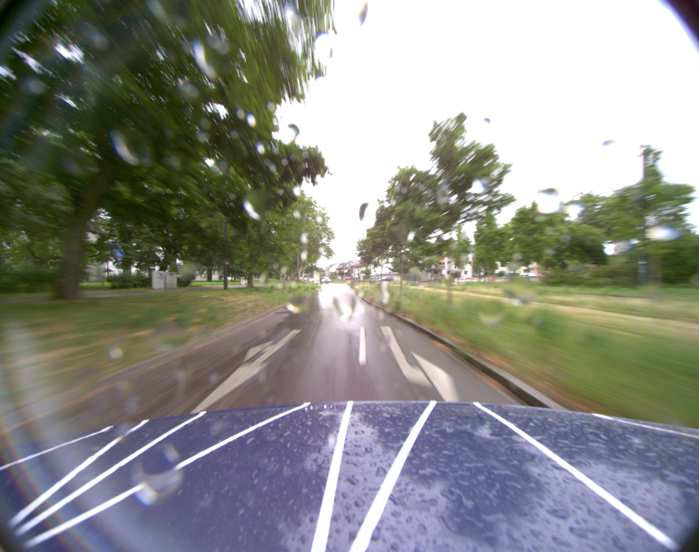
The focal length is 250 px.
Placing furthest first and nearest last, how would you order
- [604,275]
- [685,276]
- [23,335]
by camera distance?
[604,275]
[685,276]
[23,335]

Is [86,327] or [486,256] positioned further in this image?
[486,256]

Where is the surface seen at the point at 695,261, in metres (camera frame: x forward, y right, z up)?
(17.36, 24.36, 1.24)

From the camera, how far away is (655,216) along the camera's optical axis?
10335 millimetres

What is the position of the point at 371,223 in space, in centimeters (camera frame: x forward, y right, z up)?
(1337, 114, 300)

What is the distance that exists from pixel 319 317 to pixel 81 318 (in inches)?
281

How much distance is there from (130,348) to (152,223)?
925cm

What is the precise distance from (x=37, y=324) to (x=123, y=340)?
2.22 metres

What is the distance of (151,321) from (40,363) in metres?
2.48

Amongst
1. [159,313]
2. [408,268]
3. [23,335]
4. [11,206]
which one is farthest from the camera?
[408,268]

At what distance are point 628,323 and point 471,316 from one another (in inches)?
249

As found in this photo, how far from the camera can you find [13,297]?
1154cm

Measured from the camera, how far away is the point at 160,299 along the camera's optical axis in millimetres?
11192

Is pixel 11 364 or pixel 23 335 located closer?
pixel 11 364

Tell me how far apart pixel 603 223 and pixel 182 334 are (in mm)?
36810

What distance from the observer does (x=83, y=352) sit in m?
4.82

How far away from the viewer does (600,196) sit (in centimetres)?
2593

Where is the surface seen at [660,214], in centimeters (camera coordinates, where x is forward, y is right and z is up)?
(1032, 1301, 271)

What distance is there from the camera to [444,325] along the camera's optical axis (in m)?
6.60

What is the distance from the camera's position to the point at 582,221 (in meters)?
28.5

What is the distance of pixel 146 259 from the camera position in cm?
2262

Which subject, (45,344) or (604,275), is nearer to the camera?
(45,344)

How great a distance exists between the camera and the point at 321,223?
168ft
